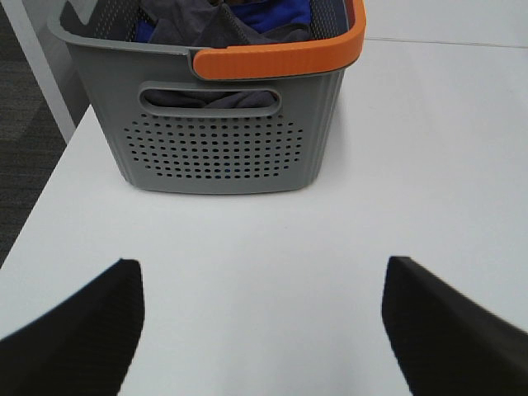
Question: Say whether the grey perforated basket near [176, 150] is left of the gripper. Reply YES or NO.
Answer: YES

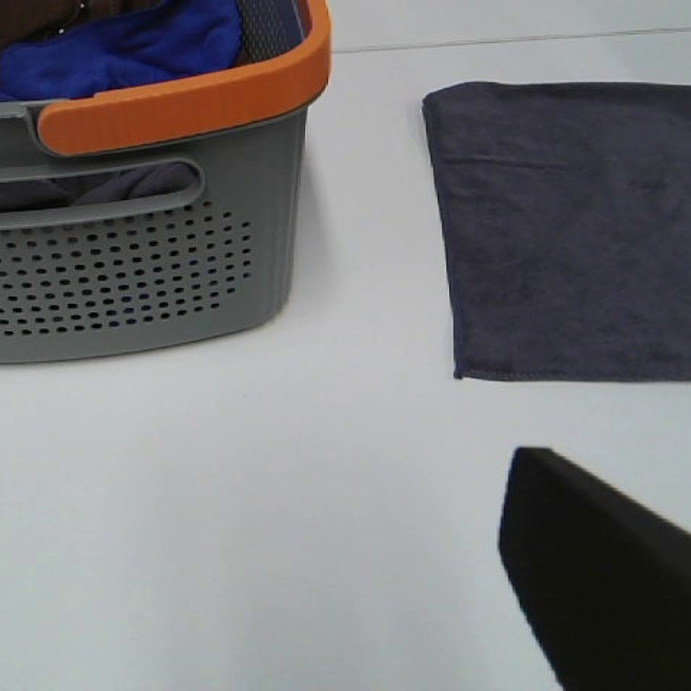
Question: Say whether the grey perforated basket near [81, 281] is left of the gripper. Reply YES or NO.
Answer: YES

